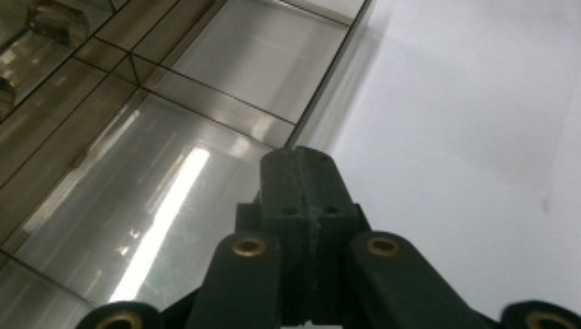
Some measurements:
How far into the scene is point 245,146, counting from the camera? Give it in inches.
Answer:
5.7 inches
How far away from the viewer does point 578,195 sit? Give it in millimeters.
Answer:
148 millimeters
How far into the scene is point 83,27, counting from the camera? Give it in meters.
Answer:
0.095 meters
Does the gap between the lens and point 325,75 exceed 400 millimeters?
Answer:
no
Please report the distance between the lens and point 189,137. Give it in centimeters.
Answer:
14.3 centimeters
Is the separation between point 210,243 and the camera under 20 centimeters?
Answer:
yes
